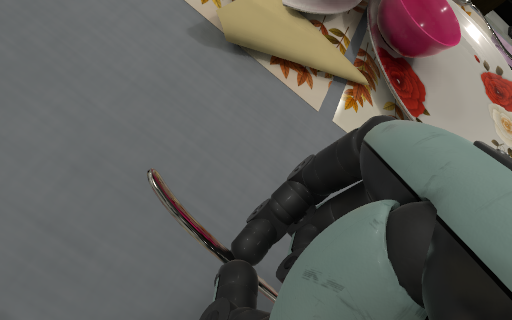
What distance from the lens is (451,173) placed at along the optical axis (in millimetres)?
78

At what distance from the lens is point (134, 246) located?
0.270 meters

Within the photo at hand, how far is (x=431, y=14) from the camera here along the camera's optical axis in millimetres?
537

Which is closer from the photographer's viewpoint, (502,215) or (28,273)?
(502,215)

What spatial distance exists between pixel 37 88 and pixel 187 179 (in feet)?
0.369

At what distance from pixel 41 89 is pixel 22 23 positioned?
5.1 centimetres

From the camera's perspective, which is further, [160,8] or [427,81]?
[427,81]

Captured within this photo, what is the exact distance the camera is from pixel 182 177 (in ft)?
1.011

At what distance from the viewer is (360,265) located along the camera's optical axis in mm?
76

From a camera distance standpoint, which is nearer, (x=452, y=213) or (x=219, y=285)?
(x=452, y=213)

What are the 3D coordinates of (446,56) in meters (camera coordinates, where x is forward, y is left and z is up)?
(0.589, -0.255, 0.139)

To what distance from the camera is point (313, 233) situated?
140mm

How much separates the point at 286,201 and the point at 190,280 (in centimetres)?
15.3

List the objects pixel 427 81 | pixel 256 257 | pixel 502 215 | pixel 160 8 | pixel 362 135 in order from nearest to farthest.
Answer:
1. pixel 502 215
2. pixel 362 135
3. pixel 256 257
4. pixel 160 8
5. pixel 427 81

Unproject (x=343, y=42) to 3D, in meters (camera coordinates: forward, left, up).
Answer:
(0.484, -0.096, 0.129)

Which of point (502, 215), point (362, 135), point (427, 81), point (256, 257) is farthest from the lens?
point (427, 81)

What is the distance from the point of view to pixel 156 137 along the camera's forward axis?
0.311m

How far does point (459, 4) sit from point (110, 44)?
1.898 feet

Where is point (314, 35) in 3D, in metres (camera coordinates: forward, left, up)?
(0.423, -0.056, 0.120)

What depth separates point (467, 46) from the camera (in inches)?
25.14

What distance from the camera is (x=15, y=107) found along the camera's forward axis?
26.8 cm

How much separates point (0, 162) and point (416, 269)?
24.8 centimetres
